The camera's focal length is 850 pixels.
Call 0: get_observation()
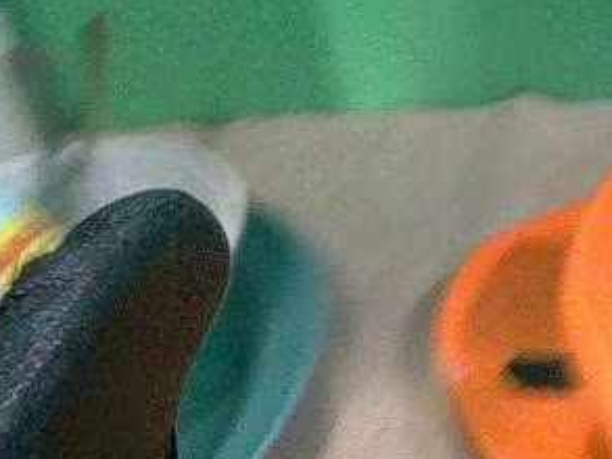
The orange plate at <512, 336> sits 0.289 metres from the camera.
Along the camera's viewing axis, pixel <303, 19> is 0.448 metres out.
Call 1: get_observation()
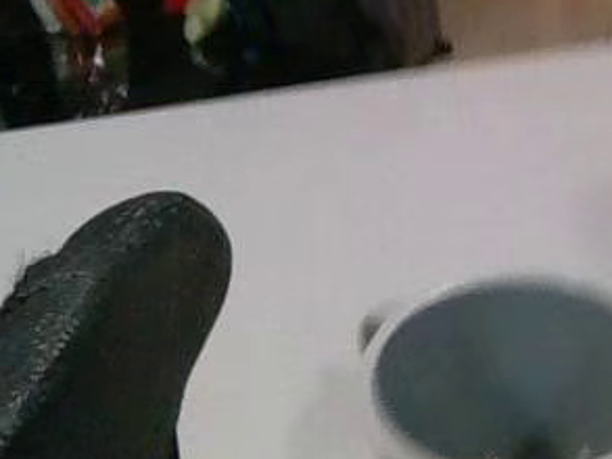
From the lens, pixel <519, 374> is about 0.261 metres away.
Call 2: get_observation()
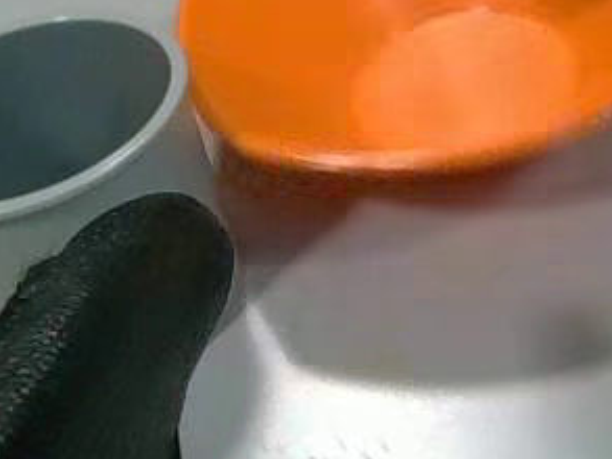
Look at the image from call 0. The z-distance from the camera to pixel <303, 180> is 0.429 metres.
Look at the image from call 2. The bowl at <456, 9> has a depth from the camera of 0.356 metres.
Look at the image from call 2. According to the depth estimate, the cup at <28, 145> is 0.285 metres from the camera.
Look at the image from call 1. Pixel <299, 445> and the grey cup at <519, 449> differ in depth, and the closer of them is the grey cup at <519, 449>.
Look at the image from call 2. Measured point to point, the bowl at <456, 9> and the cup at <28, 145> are 0.181 metres apart.
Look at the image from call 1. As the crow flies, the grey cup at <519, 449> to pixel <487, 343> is 0.035 metres.
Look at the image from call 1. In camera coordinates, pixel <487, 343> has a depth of 0.260 metres.
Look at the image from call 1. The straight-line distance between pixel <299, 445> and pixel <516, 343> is 0.097 metres.
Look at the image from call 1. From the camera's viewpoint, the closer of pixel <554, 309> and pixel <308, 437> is pixel <554, 309>.
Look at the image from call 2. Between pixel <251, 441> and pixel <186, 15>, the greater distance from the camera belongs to pixel <186, 15>.
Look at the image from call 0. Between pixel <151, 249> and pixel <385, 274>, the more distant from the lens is pixel <385, 274>.
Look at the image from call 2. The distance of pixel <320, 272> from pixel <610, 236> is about 0.094 metres.
